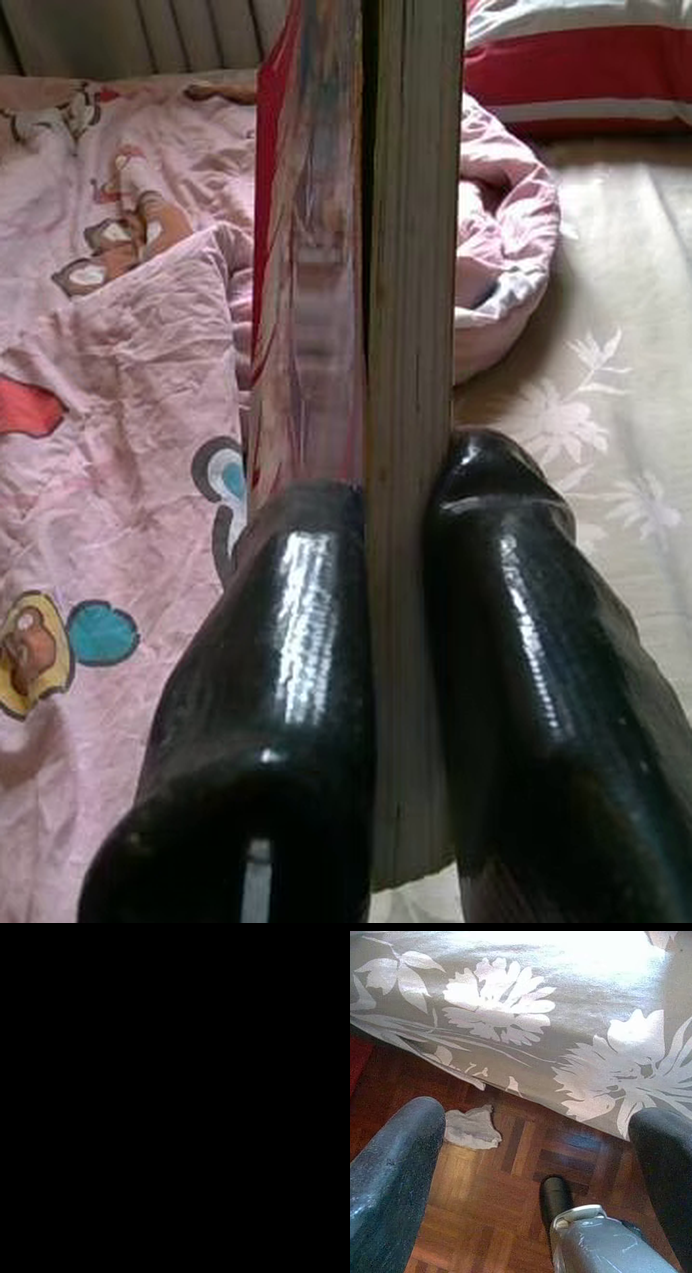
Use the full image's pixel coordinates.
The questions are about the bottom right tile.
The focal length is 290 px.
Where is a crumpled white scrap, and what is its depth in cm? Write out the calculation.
Position in the image: (472, 1127)
Opposite edges: (468, 1111), (474, 1148)
Apparent size = √((474 - 468)² + (1148 - 1111)²) = 37 px
True size ≈ 8.8 cm
Depth = focal length × true size / apparent size = 290 × 8.8 / 37 = 69.0 cm
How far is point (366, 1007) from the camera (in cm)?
32.9
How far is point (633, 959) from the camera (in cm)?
23.5
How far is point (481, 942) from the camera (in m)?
0.250
